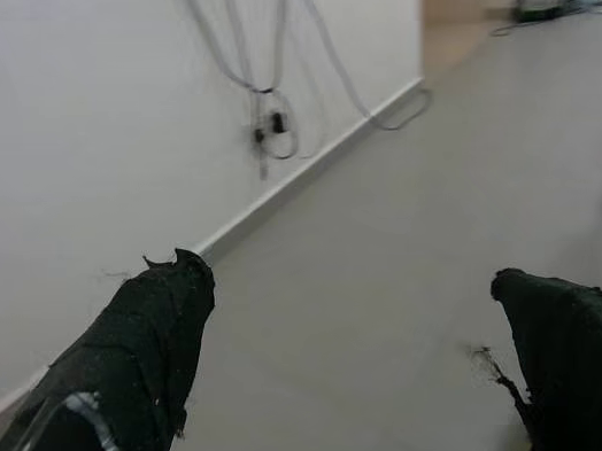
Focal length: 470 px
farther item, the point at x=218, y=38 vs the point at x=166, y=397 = The point at x=218, y=38
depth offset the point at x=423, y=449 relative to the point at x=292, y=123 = -57.7 cm
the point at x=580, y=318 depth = 7.4 cm
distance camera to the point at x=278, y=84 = 131.9 cm
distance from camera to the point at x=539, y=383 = 8.6 cm
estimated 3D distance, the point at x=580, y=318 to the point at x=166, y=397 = 6.9 cm
